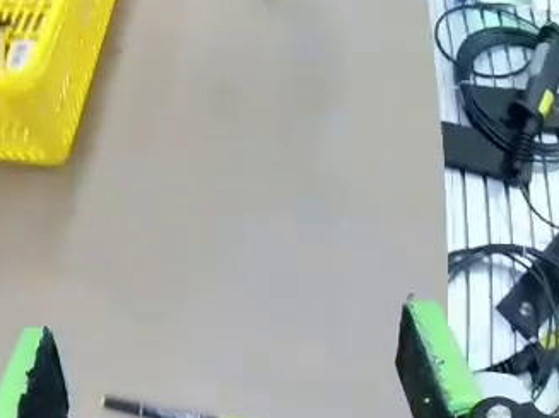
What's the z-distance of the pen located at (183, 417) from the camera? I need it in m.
0.485 metres

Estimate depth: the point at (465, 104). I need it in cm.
79.8 centimetres

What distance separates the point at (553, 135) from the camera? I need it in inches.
30.9 inches

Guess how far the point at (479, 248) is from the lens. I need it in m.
0.698 metres

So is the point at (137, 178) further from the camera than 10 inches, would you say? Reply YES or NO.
YES

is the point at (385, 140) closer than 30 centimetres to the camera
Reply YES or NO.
NO

